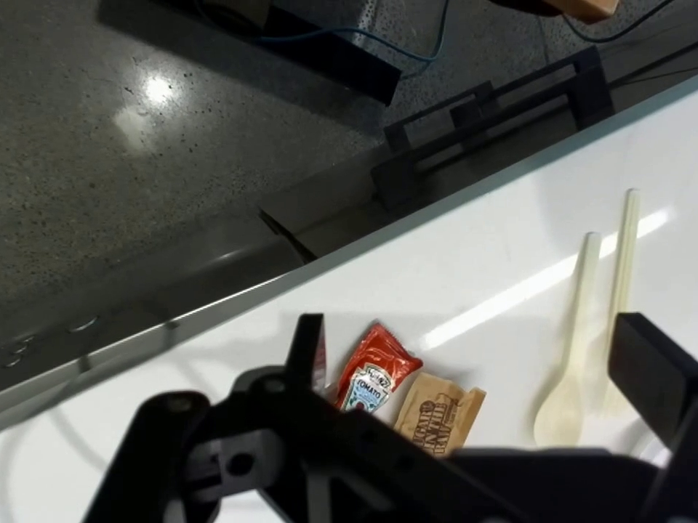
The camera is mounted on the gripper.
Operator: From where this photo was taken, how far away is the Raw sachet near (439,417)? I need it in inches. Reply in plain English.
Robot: 12.9 in from the camera.
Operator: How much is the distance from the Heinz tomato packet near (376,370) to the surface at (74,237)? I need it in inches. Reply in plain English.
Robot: Close to 39.2 in.
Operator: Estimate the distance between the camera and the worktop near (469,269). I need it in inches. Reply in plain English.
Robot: 12.7 in, roughly.
